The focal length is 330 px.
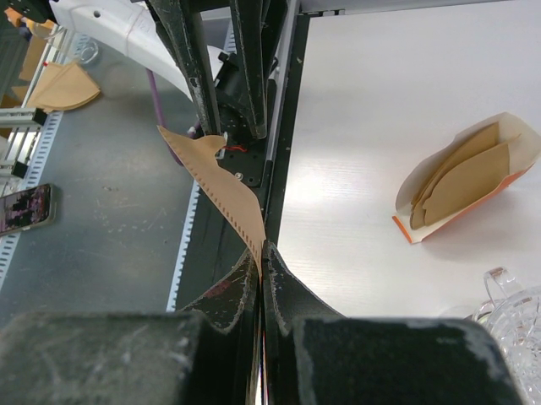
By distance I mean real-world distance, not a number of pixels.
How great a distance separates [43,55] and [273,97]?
0.600 metres

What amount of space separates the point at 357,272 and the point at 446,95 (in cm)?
30.0

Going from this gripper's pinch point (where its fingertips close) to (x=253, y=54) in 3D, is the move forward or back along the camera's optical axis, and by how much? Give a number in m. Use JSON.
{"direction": "back", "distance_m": 0.025}

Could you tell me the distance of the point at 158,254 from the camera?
53.4cm

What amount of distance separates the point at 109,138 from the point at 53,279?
275 mm

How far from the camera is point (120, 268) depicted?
0.543 m

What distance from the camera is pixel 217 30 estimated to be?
2.149ft

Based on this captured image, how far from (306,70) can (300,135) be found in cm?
12.7

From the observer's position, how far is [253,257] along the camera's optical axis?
122 millimetres

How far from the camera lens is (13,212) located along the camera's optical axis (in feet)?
2.042

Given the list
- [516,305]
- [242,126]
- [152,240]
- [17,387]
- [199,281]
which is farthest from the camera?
[152,240]

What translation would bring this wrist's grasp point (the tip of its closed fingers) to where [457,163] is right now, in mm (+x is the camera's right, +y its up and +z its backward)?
(221, 69, -232)

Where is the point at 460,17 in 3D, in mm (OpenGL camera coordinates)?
(309, 306, -532)

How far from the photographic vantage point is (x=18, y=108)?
0.692 metres

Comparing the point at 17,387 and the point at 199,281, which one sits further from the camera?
the point at 199,281

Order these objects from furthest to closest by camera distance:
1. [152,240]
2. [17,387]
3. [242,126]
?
[152,240] > [242,126] > [17,387]

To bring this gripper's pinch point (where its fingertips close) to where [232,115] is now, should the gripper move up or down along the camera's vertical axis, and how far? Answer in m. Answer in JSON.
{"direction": "up", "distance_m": 0.140}

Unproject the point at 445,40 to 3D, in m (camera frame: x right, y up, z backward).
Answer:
(0.282, 0.266, -0.526)

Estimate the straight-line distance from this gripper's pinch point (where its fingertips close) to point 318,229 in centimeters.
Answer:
34.6

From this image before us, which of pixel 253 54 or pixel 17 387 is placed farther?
pixel 253 54

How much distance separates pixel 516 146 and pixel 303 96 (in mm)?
318

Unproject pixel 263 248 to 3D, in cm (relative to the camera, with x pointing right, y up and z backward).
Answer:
(-0.3, -1.7, -13.4)

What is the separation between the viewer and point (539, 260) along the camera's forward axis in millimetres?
404

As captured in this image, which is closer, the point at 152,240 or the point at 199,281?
the point at 199,281

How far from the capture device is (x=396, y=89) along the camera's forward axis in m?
0.522

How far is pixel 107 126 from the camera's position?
64.7cm

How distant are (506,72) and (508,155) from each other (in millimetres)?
191
